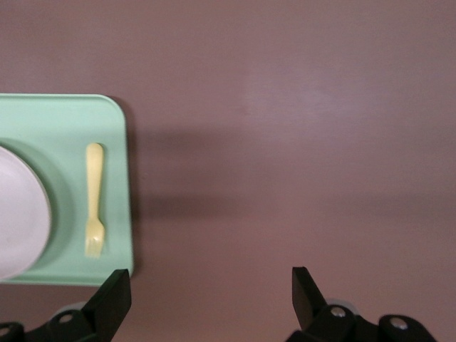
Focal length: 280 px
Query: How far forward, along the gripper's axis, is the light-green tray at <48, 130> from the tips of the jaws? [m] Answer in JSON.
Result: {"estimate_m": 0.211}
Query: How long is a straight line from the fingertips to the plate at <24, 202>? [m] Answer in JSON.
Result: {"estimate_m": 0.349}
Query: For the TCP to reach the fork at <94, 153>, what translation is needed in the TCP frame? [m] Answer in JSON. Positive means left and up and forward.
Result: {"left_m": 0.165, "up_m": 0.061, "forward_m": 0.207}
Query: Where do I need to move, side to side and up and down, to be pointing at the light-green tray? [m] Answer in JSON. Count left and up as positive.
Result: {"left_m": 0.227, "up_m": 0.092}
